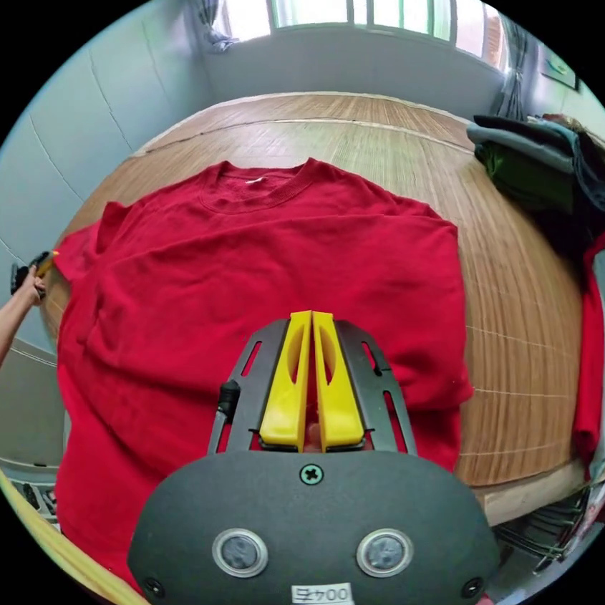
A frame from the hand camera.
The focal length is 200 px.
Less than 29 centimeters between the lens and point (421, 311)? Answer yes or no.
Yes
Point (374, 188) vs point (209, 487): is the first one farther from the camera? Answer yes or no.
Yes
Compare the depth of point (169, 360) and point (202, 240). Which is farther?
Point (202, 240)
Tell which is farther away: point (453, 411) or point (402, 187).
Point (402, 187)
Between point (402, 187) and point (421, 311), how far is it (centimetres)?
24.2 centimeters
